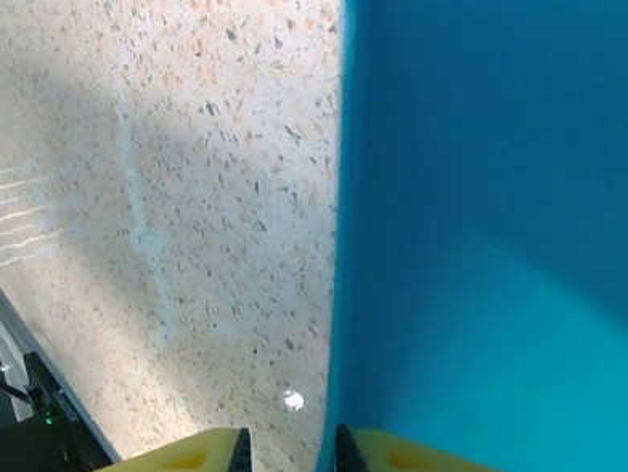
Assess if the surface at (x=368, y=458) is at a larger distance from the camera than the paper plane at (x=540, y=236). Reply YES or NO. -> NO
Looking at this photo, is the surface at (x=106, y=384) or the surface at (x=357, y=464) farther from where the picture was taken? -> surface at (x=106, y=384)
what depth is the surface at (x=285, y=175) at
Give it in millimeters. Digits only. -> 166
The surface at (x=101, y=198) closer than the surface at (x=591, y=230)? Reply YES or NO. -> NO
